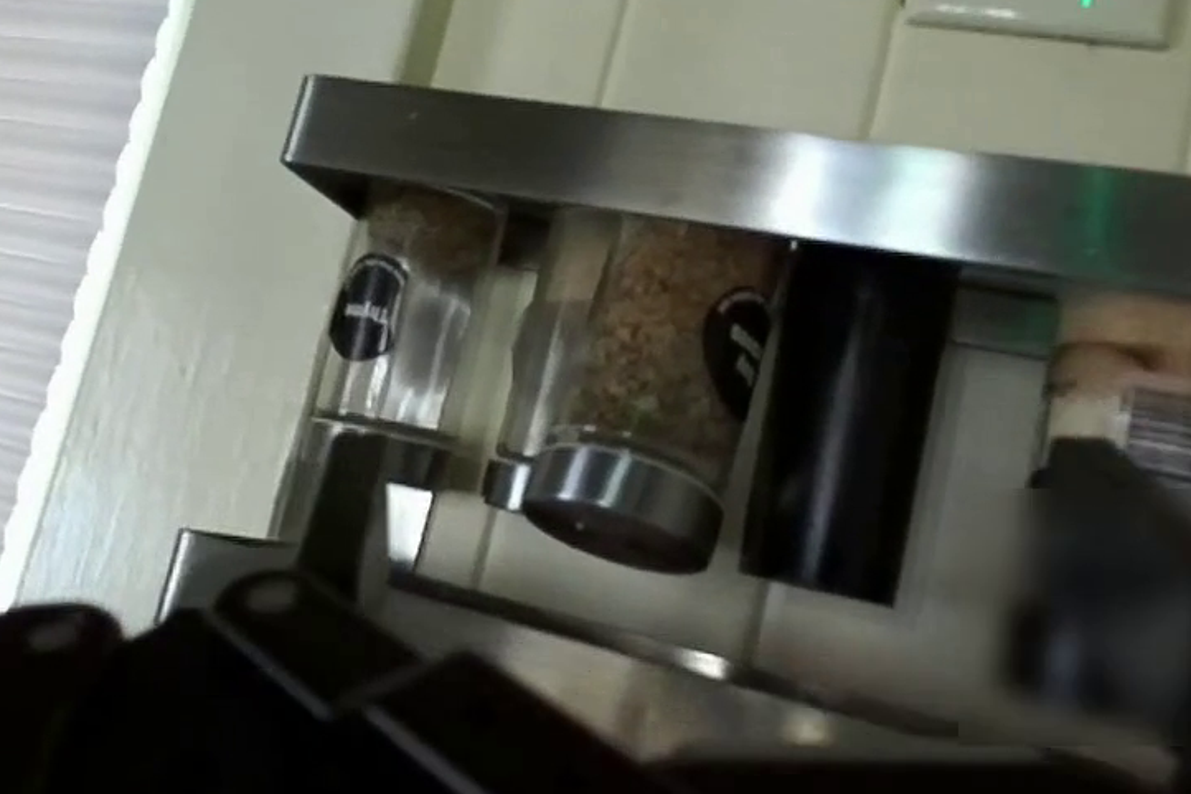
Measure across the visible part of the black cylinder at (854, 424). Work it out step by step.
Real size ≈ 3.7 cm
Edge pixels: (767, 410), (925, 436)
Size in pixels = √((925 - 767)² + (436 - 410)²) = 160 px
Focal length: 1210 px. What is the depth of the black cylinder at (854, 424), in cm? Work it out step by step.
Distance = focal length × real size / size in pixels = 1210 × 3.7 / 160 = 28.0 cm
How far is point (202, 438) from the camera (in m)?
0.39
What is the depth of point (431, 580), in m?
0.37
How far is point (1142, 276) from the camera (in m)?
0.25
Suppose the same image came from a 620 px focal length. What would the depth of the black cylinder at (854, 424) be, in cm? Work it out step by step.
Distance = focal length × real size / size in pixels = 620 × 3.7 / 160 = 14.3 cm
